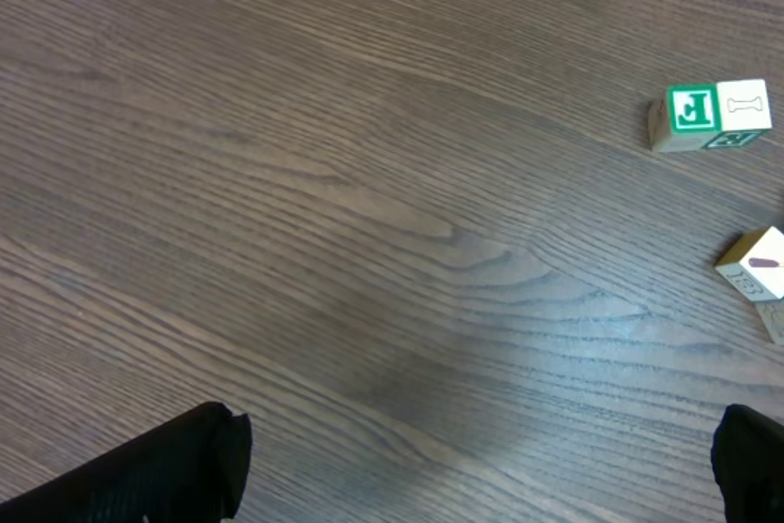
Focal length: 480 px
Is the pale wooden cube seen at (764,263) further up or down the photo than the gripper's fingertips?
The pale wooden cube seen at (764,263) is further up in the photo.
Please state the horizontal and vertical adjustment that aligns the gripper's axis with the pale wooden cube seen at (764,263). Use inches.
Move 6.7 inches right and 1.7 inches down.
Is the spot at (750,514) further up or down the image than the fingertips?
The spot at (750,514) is further down in the image.
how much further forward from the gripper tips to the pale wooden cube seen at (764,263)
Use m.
Approx. 0.168 meters.
